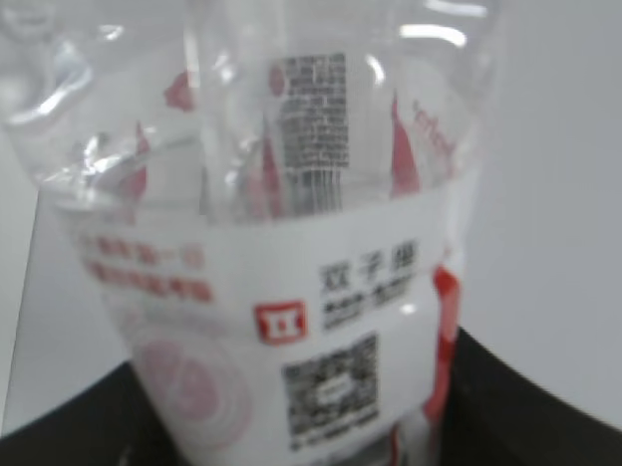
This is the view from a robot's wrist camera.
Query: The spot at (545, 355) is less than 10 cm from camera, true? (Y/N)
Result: N
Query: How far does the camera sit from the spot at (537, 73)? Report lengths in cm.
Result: 36.1 cm
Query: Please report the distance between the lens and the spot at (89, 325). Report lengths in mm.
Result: 345 mm
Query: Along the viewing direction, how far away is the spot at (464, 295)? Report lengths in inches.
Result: 12.6 in
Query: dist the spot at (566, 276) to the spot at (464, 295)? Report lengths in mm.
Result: 66 mm
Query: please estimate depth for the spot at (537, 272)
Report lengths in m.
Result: 0.320 m
